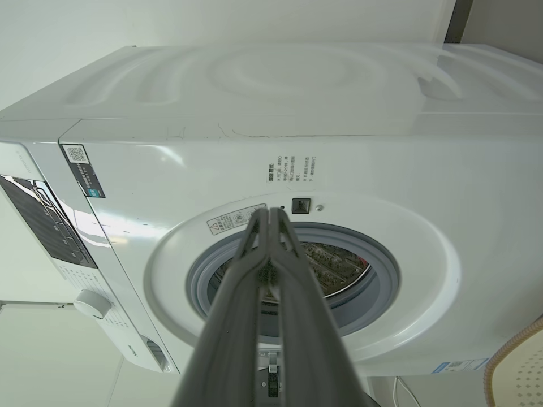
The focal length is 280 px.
What's the camera's distance to point (418, 334)?
a: 51.8 centimetres
b: 15.2 centimetres
c: 34.4 centimetres
d: 22.9 centimetres
a: 51.8 centimetres
For my depth test, please say which of point (216, 86) and point (11, 154) is the farther object.
a: point (11, 154)
b: point (216, 86)
b: point (216, 86)
What depth would a depth sensor at the camera report for point (102, 179)?
a: 28.9 centimetres
b: 19.6 centimetres
a: 28.9 centimetres
Checking: how far is point (105, 369) from my camera right now?
a: 185.5 centimetres
b: 79.9 centimetres
c: 52.5 centimetres
d: 121.8 centimetres
d: 121.8 centimetres
